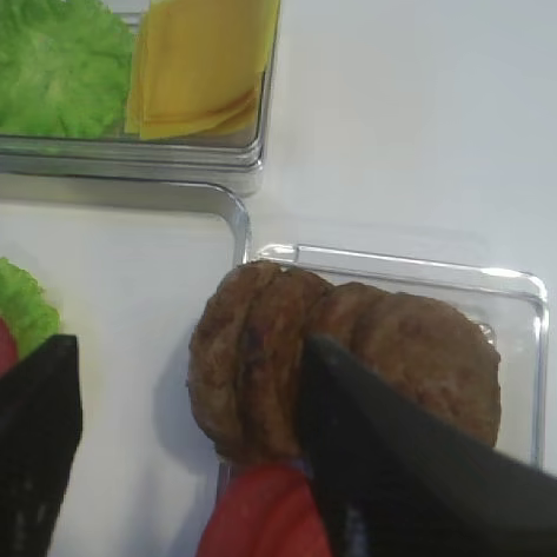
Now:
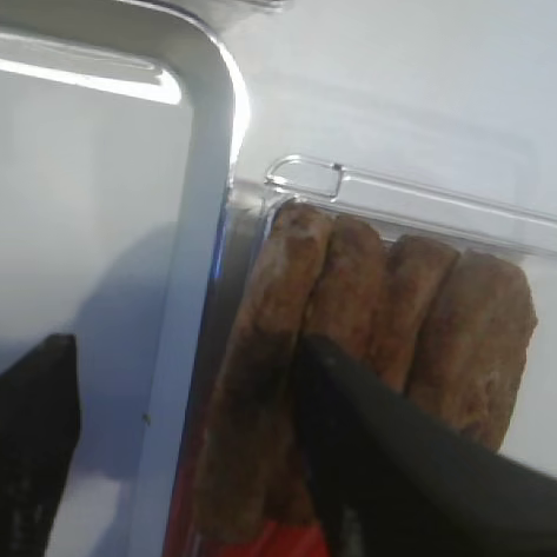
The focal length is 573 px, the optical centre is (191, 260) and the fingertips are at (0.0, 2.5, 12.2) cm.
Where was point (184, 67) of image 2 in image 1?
[225, 215]
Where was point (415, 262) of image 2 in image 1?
[343, 293]
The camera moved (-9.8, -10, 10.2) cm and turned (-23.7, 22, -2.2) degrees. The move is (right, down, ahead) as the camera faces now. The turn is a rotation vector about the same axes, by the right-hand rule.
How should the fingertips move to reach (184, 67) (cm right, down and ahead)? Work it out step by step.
Match in image 1: (225, 215)
Lens distortion: small
With the camera's turn undone = (225, 215) rotated by (23.7, -22, 2.2) degrees = (-9, -64)
Shift in x = -9 - 184 = -193 px
Pixels from centre = -9 - 191 = -200 px
Depth = (focal length * move right - pixels from centre * move ahead) / shift = (573 * (-9.8) - (-200) * 10.2) / (-193) = (-5615.4 - (-2040)) / (-193) = -3575.4 / (-193) = 18.5 cm
Right of the camera = (x - centre x) * depth / focal length = (184 - 191) * 18.5 / 573 = -0.2 cm
Down from the camera = (y - centre y) * depth / focal length = (67 - 260) * 18.5 / 573 = -6.2 cm
From the fingertips = (right, down, depth) - fingertips = (-0.2, -6.2, 18.5) - (0.0, 2.5, 12.2) = (-0.2, -8.7, 6.3) cm
Between the fingers? no
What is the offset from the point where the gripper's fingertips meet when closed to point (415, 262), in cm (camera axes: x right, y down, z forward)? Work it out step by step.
Match in image 1: (343, 293)
Lens distortion: small
With the camera's turn undone = (343, 293) rotated by (23.7, -22, 2.2) degrees = (122, 48)
Shift in x = 122 - 415 = -293 px
Pixels from centre = 122 - 191 = -69 px
Depth = (focal length * move right - pixels from centre * move ahead) / shift = (573 * (-9.8) - (-69) * 10.2) / (-293) = (-5615.4 - (-703.8)) / (-293) = -4911.6 / (-293) = 16.8 cm
Right of the camera = (x - centre x) * depth / focal length = (415 - 191) * 16.8 / 573 = 6.6 cm
Down from the camera = (y - centre y) * depth / focal length = (262 - 260) * 16.8 / 573 = 0.1 cm
From the fingertips = (right, down, depth) - fingertips = (6.6, 0.1, 16.8) - (0.0, 2.5, 12.2) = (6.6, -2.4, 4.6) cm
Between the fingers? no
